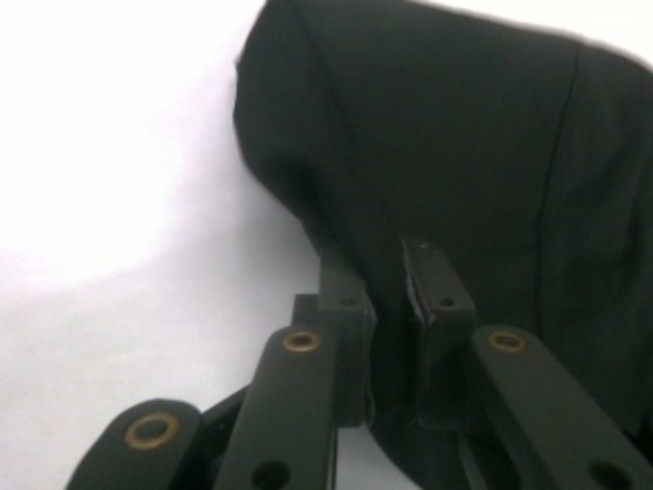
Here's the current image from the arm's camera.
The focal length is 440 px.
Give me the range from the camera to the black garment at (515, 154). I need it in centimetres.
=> 17.7 centimetres
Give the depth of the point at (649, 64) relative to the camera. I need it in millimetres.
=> 226 millimetres
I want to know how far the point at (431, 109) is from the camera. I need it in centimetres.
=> 17.0 centimetres
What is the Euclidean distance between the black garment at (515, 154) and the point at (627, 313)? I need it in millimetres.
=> 74 millimetres
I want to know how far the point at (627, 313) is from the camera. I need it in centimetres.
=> 16.4 centimetres
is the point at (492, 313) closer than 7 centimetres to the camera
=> Nope
